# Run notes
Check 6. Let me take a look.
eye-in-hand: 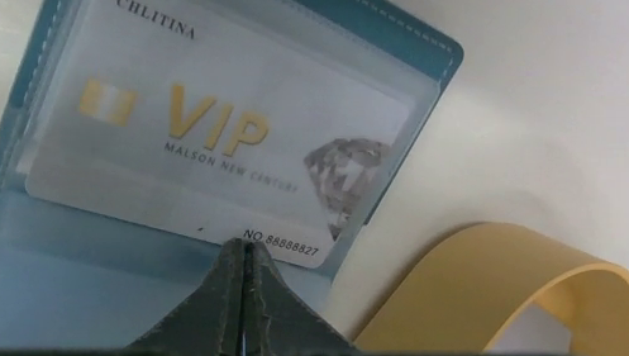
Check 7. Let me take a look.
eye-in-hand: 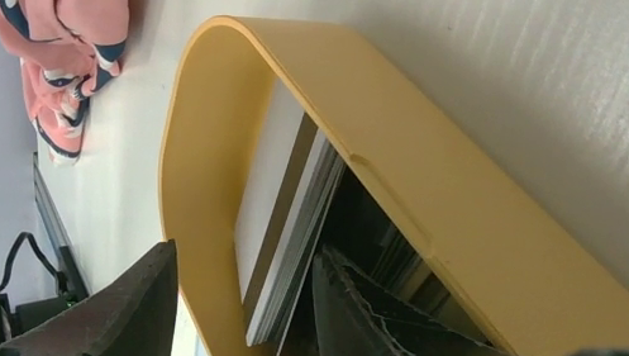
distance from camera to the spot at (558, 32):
5 inches
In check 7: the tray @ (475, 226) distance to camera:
4 inches
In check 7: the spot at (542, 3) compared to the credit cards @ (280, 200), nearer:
the spot at (542, 3)
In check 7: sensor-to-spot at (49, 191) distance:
26 inches
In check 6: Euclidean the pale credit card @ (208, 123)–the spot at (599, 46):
6 inches
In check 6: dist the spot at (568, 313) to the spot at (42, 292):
7 inches
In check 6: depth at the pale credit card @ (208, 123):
5 inches
